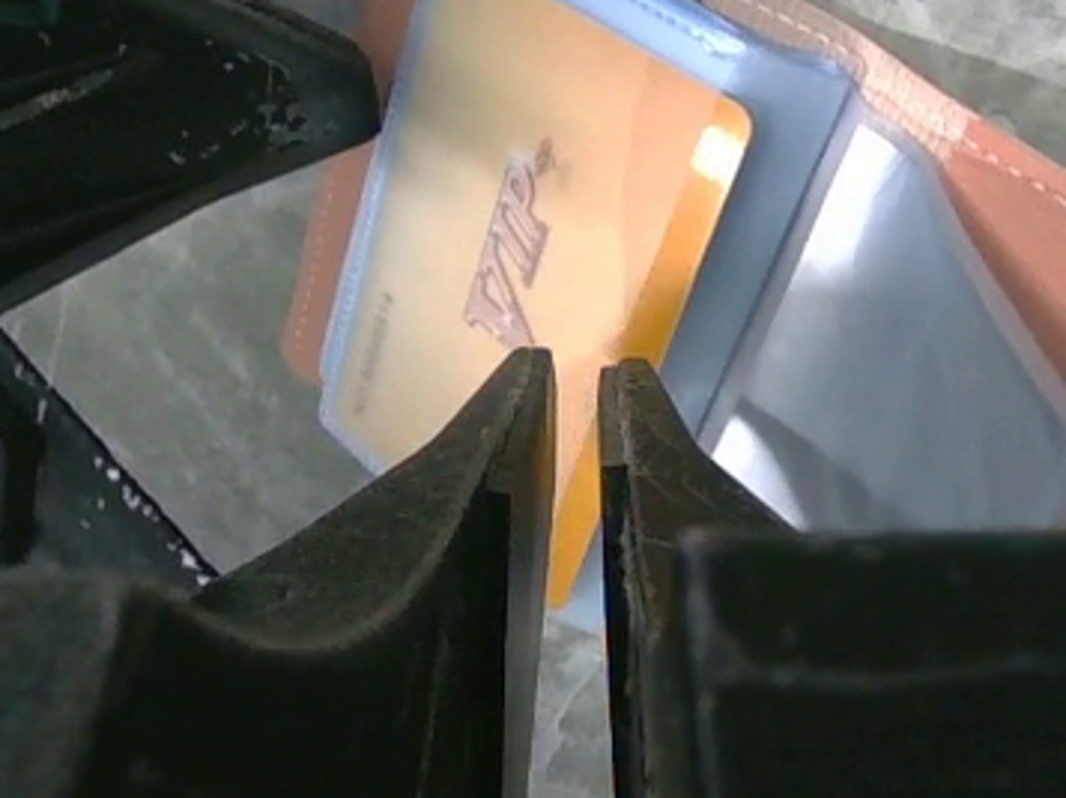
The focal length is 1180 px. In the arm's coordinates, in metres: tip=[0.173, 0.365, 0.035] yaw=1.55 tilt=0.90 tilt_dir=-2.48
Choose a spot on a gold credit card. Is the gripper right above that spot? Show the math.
Gold credit card: at (556, 168)
Where the gripper would land: (645, 347)
Offset right in the image ≈ -0.014 m
Offset up in the image ≈ 0.022 m
Image right, in the arm's axes = (cos(yaw), sin(yaw)) = (cos(1.55), sin(1.55)) = (0.021, 1.000)
Image up, in the arm's axes = (-sin(yaw), cos(yaw)) = (-1.000, 0.021)
Move = offset right · image right + offset up · image up = -0.014 · (0.021, 1.000) + 0.022 · (-1.000, 0.021) = (-0.022, -0.014) m
New position = tip + move = (0.173, 0.365) + (-0.022, -0.014) = (0.151, 0.351) m
Distance to move = √((-0.022)² + (-0.014)²) = 0.026 m
Lined up (within 0.02 m)? 0.026 ≥ 0.02, so no
